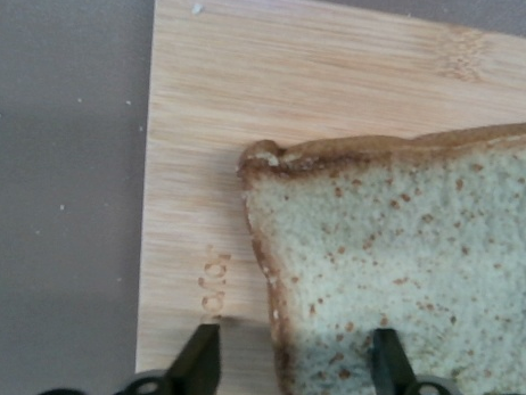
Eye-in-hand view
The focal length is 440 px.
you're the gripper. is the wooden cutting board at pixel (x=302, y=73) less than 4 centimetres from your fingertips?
No.
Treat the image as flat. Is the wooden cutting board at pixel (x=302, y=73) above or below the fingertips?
Above.
